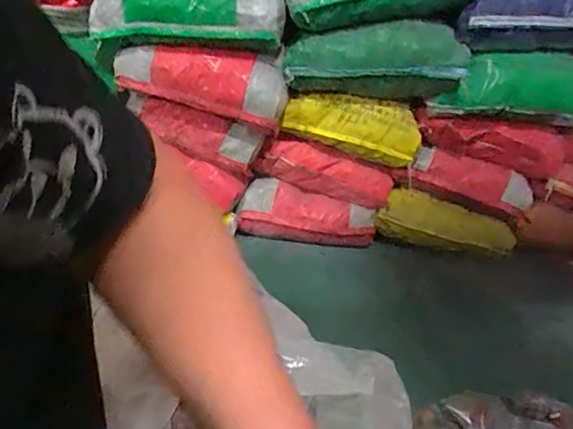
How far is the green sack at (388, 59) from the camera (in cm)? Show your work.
Edges: (282, 59), (469, 59)
Physical size ≈ 35.8 cm
Size in pixels = 469 - 282 = 187 px
Focal length ≈ 510 px
Depth = focal length × physical size / size in pixels = 510 × 35.8 / 187 = 97.6 cm
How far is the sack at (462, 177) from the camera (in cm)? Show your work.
Edges: (393, 170), (523, 213)
Physical size ≈ 32.5 cm
Size in pixels = √((523 - 393)² + (213 - 170)²) = 137 px
Depth = focal length × physical size / size in pixels = 510 × 32.5 / 137 = 121.0 cm
